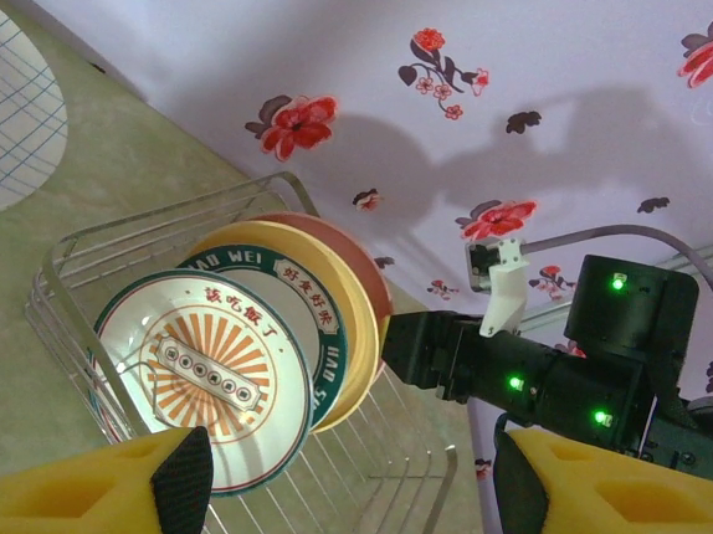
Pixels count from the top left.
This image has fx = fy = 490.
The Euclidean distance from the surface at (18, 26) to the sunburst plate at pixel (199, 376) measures 14.7 inches.
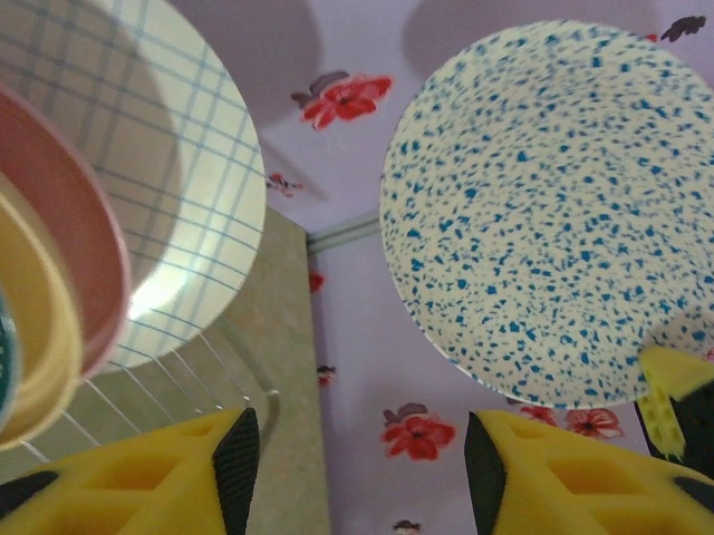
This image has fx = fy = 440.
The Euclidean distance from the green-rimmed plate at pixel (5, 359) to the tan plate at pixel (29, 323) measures 0.8 inches.
